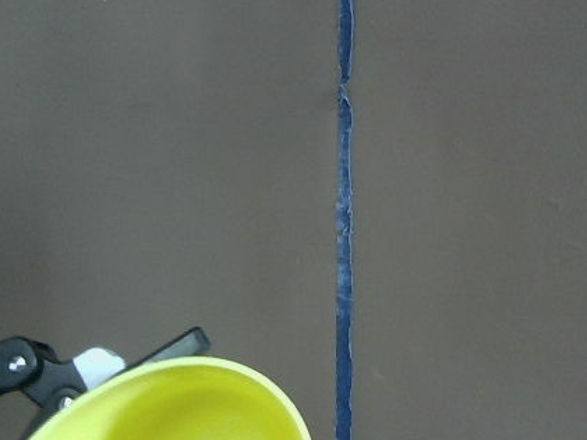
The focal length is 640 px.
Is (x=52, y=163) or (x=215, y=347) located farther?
(x=52, y=163)

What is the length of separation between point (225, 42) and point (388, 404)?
0.744ft

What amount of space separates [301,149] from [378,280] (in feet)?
0.276

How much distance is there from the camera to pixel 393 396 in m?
0.361

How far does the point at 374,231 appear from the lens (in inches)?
13.82

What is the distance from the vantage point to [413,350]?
0.352m

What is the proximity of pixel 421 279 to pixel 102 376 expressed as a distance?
189 millimetres

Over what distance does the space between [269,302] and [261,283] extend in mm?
13

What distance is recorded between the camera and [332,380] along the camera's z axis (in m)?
0.377

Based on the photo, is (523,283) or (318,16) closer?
(523,283)

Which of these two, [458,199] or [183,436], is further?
[458,199]

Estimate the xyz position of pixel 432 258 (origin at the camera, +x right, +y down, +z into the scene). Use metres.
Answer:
(0.073, 0.020, 0.339)

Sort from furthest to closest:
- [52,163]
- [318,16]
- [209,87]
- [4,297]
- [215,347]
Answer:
[4,297] > [52,163] > [215,347] > [209,87] > [318,16]

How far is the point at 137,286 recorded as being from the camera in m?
0.431

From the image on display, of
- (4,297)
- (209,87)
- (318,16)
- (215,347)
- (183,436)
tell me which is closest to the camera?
(183,436)

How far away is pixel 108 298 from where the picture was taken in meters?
0.445

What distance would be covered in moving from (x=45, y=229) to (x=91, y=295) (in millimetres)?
60

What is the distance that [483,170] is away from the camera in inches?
12.61

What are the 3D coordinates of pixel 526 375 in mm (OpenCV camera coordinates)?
(117, 78, 328)

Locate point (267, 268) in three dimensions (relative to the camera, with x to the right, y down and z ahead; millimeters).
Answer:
(-16, 29, 385)

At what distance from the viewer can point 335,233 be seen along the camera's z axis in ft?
1.185

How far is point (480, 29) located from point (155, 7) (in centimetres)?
19.7

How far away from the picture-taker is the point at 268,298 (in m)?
0.388
